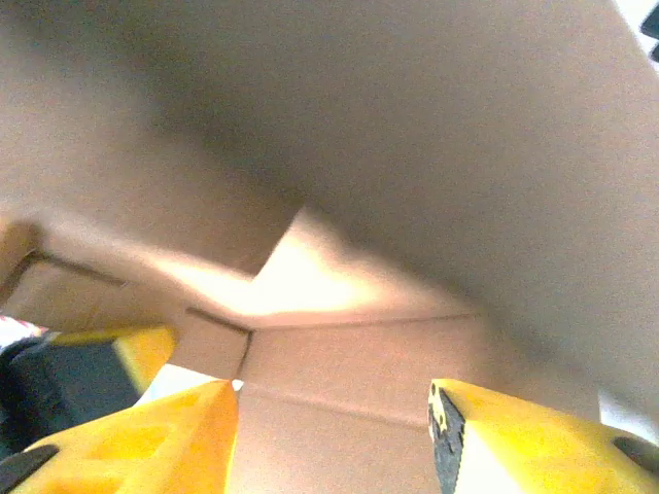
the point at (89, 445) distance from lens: 6.4 centimeters
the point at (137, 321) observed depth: 24.8 centimeters
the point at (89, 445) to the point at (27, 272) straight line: 21.3 centimeters
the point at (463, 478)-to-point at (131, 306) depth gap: 17.5 centimeters
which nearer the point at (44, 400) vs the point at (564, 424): The point at (564, 424)
